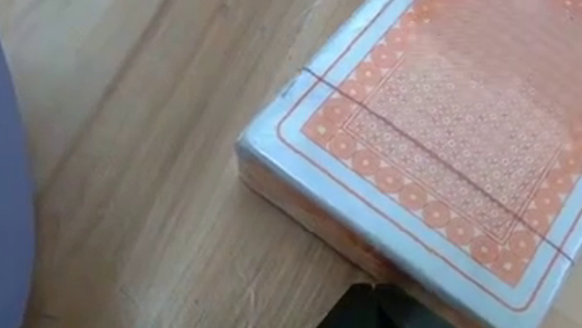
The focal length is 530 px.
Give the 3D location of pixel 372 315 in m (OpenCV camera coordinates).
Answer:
(0.014, 0.025, 0.086)

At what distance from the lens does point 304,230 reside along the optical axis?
116mm

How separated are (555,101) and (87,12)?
109mm

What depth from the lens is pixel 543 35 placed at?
0.376 feet

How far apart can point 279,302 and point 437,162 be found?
4.3 centimetres

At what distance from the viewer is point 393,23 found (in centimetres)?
11.2

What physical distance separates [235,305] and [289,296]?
1.1 cm

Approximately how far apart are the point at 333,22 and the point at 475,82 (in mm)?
46

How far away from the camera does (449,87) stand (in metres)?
0.106

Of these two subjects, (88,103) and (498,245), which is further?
(88,103)

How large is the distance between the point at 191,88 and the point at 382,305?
69 millimetres

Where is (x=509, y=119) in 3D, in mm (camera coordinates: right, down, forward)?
(44, -9, 104)

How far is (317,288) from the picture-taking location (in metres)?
0.111

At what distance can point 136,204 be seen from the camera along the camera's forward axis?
116 millimetres

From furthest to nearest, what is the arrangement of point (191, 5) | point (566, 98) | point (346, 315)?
point (191, 5), point (566, 98), point (346, 315)

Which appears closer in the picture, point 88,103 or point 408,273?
point 408,273

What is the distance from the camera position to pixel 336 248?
111 mm

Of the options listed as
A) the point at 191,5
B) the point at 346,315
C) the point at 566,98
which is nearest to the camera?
the point at 346,315

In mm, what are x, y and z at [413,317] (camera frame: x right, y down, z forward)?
(20, 25, 84)

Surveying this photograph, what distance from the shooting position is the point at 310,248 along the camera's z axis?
0.375 feet

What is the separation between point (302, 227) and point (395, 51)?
0.137 feet

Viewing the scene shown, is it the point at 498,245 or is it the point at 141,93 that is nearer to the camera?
the point at 498,245

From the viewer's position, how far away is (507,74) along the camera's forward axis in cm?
10.9
